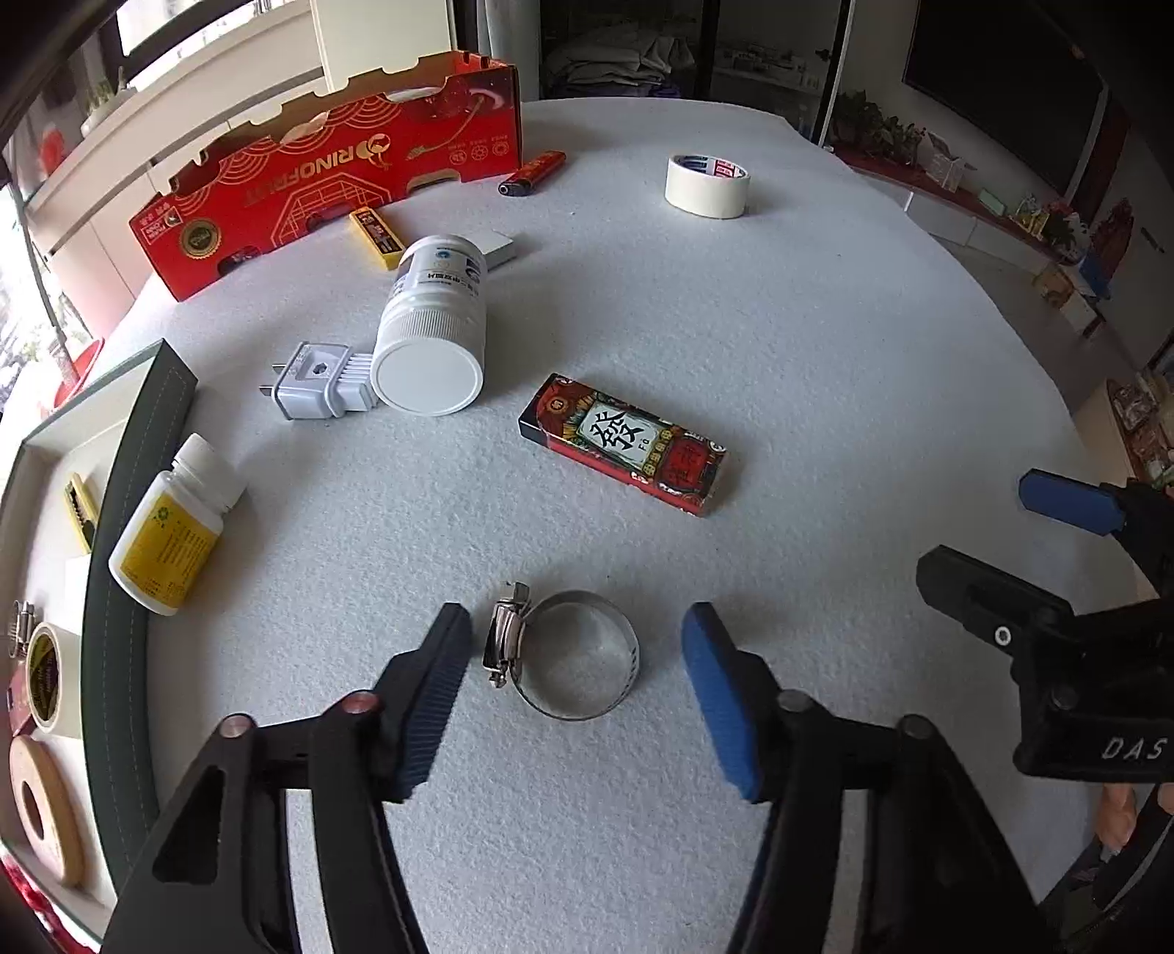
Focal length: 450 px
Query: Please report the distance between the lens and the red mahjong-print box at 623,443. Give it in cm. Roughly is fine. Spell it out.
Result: fourteen centimetres
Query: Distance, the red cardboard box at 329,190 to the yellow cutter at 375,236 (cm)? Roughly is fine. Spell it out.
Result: eight centimetres
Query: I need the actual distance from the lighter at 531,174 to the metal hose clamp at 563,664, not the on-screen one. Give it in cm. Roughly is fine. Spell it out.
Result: twenty-nine centimetres
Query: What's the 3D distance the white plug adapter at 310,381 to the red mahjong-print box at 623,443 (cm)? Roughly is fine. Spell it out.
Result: twelve centimetres
